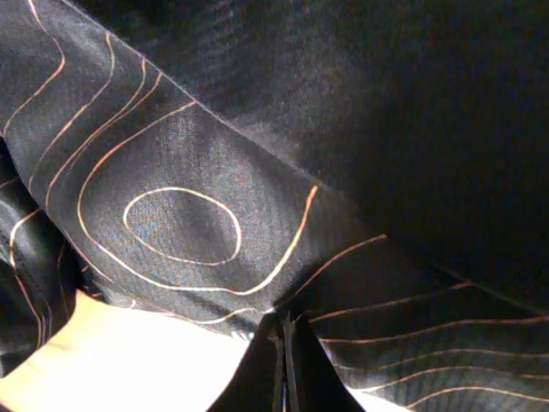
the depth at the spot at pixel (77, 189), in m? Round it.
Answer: Approximately 0.10m.
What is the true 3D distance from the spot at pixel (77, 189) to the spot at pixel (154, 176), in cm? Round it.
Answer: The distance is about 3cm.
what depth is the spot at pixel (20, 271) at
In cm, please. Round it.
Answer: Its depth is about 14cm.
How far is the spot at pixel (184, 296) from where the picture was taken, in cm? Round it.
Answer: 11cm or so.
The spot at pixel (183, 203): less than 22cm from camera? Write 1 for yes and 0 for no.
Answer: 1
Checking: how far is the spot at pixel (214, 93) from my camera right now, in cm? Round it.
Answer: Roughly 8cm from the viewpoint.
